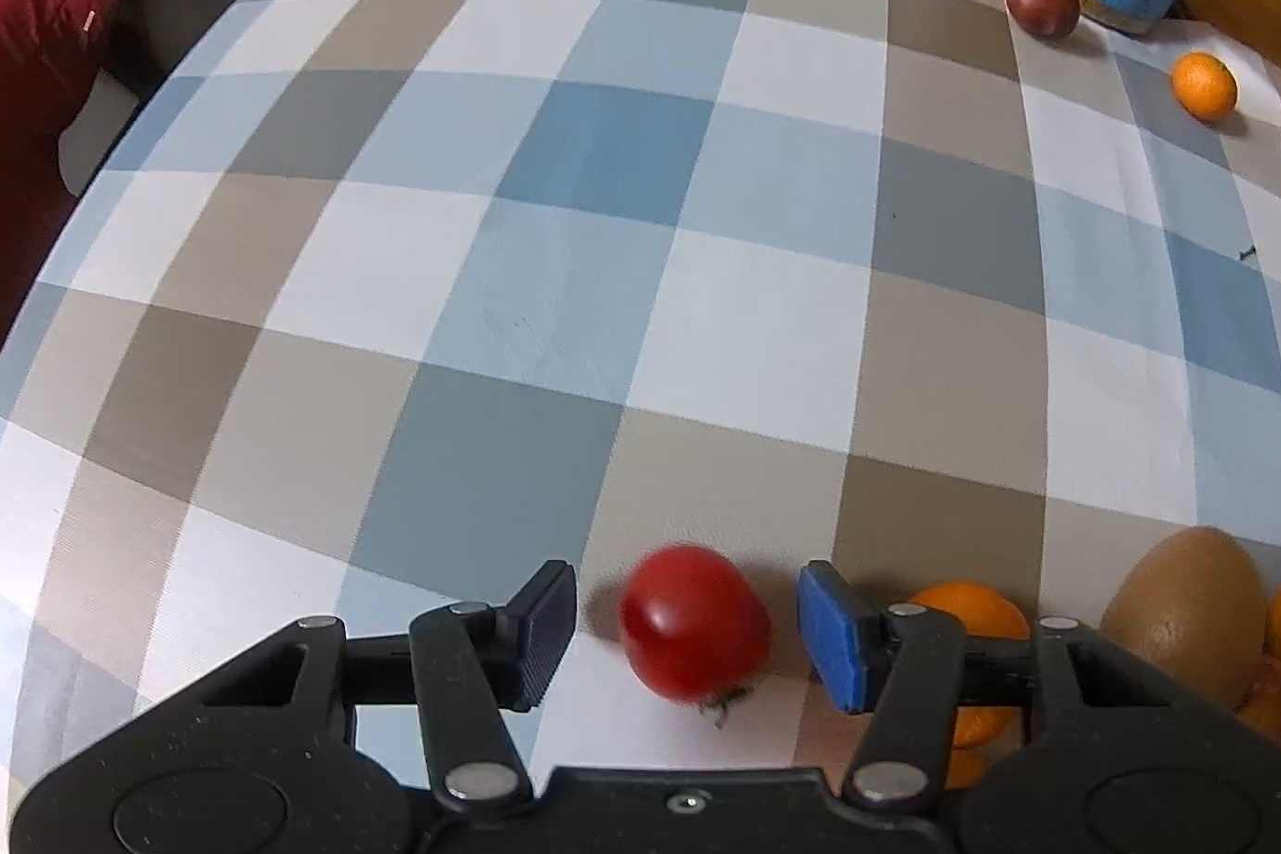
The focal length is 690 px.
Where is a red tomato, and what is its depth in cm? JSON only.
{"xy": [694, 620], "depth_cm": 14.2}
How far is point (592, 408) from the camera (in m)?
0.20
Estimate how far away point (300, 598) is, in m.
0.17
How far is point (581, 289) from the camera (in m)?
0.21
